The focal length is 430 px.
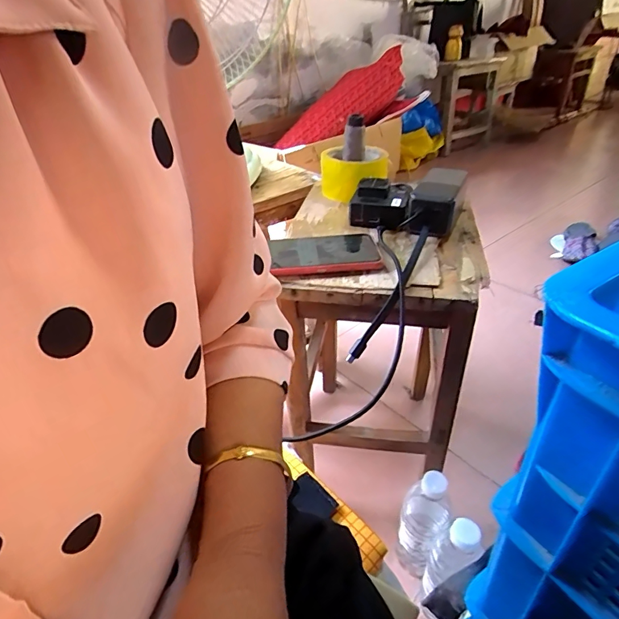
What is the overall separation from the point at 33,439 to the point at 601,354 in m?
0.257

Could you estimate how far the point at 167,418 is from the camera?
211 millimetres

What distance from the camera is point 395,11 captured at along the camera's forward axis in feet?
7.966

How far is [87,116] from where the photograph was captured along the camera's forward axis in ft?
0.460

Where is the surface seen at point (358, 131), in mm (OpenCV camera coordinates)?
(69, -253, 613)

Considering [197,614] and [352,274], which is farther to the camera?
[352,274]

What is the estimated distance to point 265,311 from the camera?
0.306 meters

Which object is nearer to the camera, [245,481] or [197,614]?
[197,614]

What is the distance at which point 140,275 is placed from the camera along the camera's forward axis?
164 mm

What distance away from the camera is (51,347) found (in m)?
0.148

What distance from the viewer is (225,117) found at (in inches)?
8.12

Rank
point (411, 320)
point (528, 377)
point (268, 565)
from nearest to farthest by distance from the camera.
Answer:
point (268, 565) → point (411, 320) → point (528, 377)

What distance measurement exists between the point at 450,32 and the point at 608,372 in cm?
274.4

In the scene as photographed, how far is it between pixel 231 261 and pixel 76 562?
0.158 meters

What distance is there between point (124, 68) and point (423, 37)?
111.97 inches

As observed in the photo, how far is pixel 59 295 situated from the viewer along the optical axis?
147 mm

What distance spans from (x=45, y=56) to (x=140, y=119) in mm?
31

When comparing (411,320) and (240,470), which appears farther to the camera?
(411,320)

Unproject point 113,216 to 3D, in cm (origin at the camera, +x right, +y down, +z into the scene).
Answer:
(-6.9, -3.3, 15.3)

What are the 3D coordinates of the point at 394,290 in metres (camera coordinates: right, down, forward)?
(0.085, -0.019, 0.433)

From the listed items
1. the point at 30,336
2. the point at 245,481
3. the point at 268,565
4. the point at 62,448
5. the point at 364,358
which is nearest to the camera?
the point at 30,336

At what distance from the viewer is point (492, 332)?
1225mm

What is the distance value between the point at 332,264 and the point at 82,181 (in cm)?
32.0
